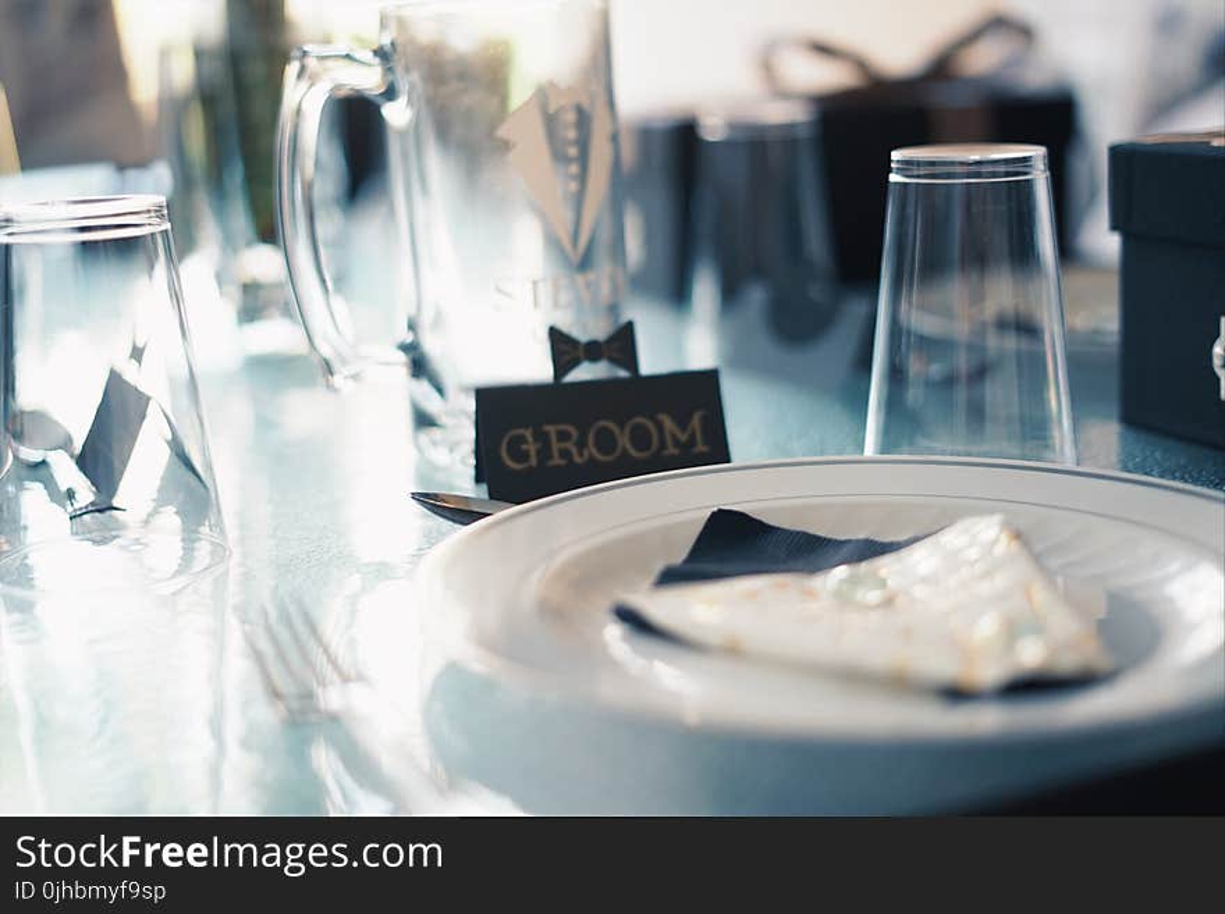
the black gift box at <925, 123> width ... 18.0 cm
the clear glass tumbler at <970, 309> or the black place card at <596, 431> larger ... The clear glass tumbler
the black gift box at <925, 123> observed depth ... 149.5 cm
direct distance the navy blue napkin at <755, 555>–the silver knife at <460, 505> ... 14.8 cm
